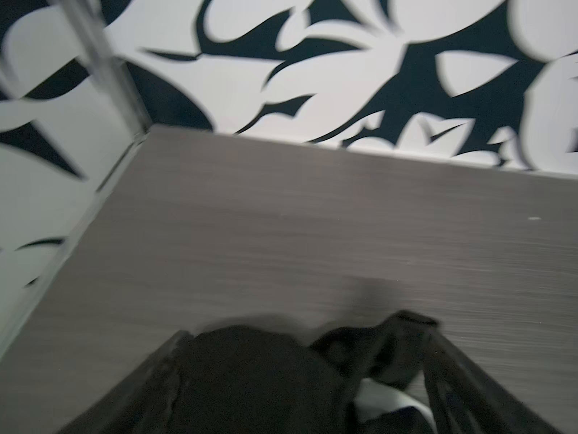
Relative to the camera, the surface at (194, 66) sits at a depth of 16.5 inches.
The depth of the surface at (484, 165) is 18.8 inches.
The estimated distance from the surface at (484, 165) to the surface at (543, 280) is 9.3 inches.
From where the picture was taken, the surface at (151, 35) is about 15.3 inches away.
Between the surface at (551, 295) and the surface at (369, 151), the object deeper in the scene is the surface at (369, 151).
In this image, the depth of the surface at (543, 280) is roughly 13.3 inches.
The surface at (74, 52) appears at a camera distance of 15.1 inches.
